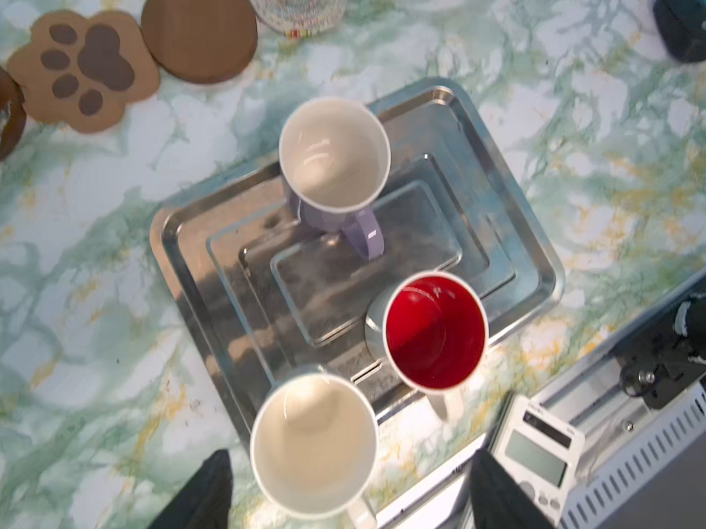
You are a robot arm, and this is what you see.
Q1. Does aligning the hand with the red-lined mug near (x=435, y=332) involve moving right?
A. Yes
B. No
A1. A

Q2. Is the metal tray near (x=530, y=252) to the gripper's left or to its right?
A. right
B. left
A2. A

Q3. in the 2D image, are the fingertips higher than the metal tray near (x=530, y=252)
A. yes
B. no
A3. B

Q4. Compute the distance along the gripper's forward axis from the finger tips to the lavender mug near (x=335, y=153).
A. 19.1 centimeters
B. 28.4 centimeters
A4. B

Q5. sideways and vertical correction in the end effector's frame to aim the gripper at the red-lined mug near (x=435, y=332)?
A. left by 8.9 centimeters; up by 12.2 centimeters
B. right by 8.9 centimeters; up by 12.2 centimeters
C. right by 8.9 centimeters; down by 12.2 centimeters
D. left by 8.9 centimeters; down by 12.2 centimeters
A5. C

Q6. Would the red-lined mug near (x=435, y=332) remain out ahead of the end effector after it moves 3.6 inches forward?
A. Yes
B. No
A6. A

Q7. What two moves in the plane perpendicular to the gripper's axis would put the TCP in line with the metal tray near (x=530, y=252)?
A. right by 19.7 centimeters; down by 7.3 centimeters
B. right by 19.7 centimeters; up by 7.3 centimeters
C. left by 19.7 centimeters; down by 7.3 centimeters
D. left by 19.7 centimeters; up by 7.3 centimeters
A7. A

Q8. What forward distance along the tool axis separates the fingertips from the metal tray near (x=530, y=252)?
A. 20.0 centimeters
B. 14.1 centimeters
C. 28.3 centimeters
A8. C

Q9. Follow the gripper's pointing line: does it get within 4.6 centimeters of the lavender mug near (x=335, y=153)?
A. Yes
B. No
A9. A

